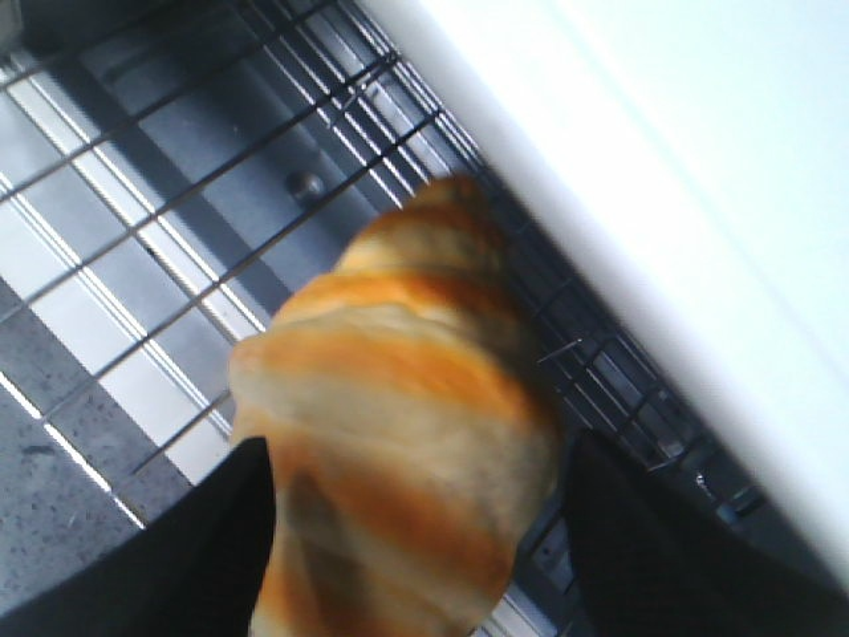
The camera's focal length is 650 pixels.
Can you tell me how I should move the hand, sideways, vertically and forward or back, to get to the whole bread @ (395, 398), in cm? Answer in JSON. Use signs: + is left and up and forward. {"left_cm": 0.7, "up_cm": 1.1, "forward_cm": 1.1}
